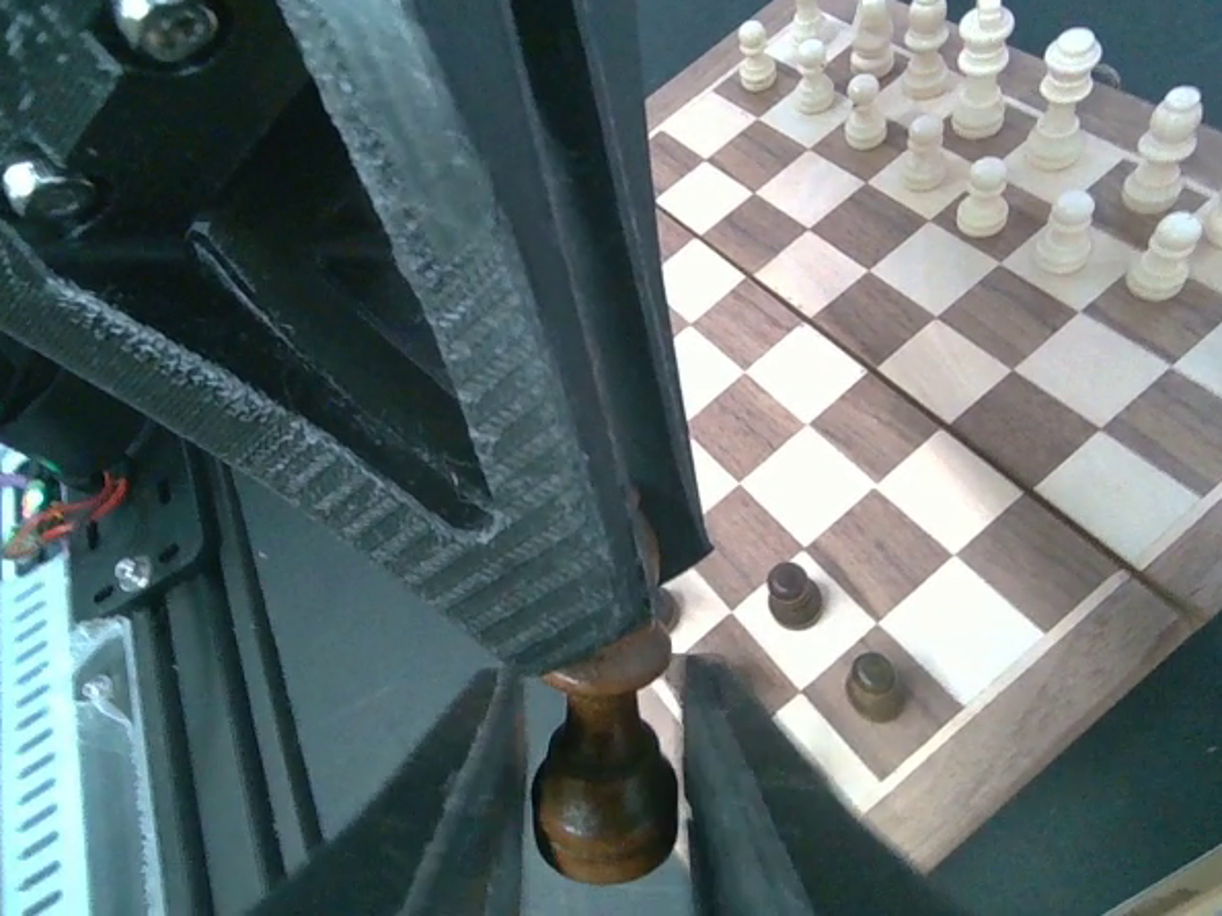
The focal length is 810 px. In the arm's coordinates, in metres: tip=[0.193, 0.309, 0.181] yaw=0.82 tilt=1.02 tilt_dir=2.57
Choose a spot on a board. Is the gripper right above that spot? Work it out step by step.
Board: pixel (993, 448)
Where the gripper would land: (604, 705)
Offset right in the image ≈ 0.081 m
Offset up in the image ≈ 0.099 m
Image right, in the arm's axes = (cos(yaw), sin(yaw)) = (cos(0.82), sin(0.82)) = (0.682, 0.731)
Image up, in the arm's axes = (-sin(yaw), cos(yaw)) = (-0.731, 0.682)
Move = offset right × image right + offset up × image up = 0.081 × (0.682, 0.731) + 0.099 × (-0.731, 0.682) = (-0.017, 0.127) m
New position = tip + move = (0.193, 0.309) + (-0.017, 0.127) = (0.176, 0.436) m
Length of the move = √((-0.017)² + 0.127²) = 0.128 m
Lined up (within 0.02 m)? 0.128 ≥ 0.02, so no
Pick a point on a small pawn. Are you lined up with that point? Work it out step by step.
Small pawn: pixel (984, 212)
Where the gripper would land: (604, 705)
Offset right in the image ≈ 0.098 m
Offset up in the image ≈ 0.181 m
Image right, in the arm's axes = (cos(yaw), sin(yaw)) = (cos(0.82), sin(0.82)) = (0.682, 0.731)
Image up, in the arm's axes = (-sin(yaw), cos(yaw)) = (-0.731, 0.682)
Move = offset right × image right + offset up × image up = 0.098 × (0.682, 0.731) + 0.181 × (-0.731, 0.682) = (-0.065, 0.195) m
New position = tip + move = (0.193, 0.309) + (-0.065, 0.195) = (0.128, 0.504) m
Length of the move = √((-0.065)² + 0.195²) = 0.206 m
Lined up (within 0.02 m)? 0.206 ≥ 0.02, so no
